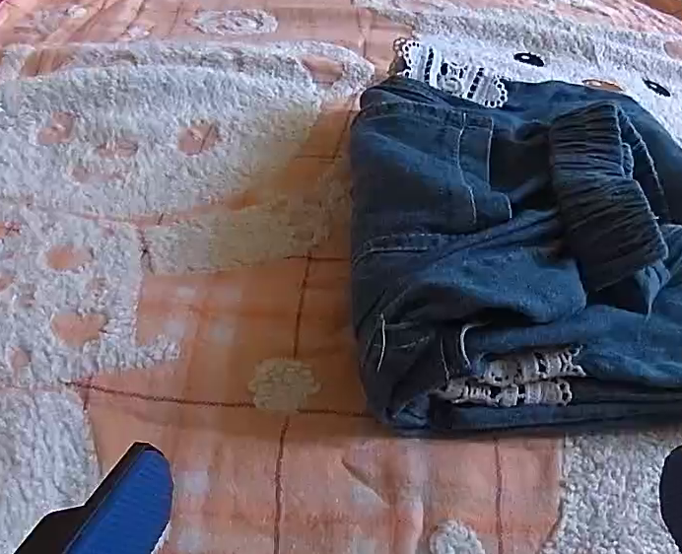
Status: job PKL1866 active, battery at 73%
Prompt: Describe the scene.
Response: A folded blue denim garment with white lace trim sits on the right side of a peach and white blanket with raised fluffy patterns. The tips of a gripper, one of them blue and black, show at the lower edges of the view.

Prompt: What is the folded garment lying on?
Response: A patterned fluffy blanket

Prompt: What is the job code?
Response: The job code is PKL1866.

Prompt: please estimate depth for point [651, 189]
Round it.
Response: approximately 11 inches

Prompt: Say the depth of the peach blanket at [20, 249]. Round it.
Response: approximately 10 inches

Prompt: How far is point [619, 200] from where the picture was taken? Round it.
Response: approximately 8 inches

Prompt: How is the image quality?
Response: The picture is fairly clear but a little soft and grainy, with some shadow beside the folded item.

